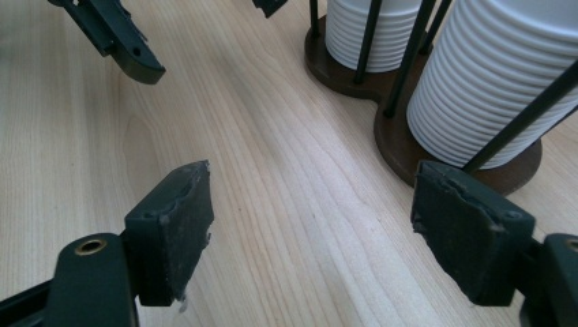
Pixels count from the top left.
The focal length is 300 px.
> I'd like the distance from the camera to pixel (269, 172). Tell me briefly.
Pixel (269, 172) is at a depth of 0.207 m.
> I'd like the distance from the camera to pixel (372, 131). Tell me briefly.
Pixel (372, 131) is at a depth of 0.218 m.
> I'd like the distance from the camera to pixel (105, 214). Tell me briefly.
Pixel (105, 214) is at a depth of 0.198 m.
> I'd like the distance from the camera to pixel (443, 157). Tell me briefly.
Pixel (443, 157) is at a depth of 0.187 m.
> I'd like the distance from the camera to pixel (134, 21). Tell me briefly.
Pixel (134, 21) is at a depth of 0.305 m.
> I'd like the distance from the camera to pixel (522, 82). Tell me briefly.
Pixel (522, 82) is at a depth of 0.126 m.
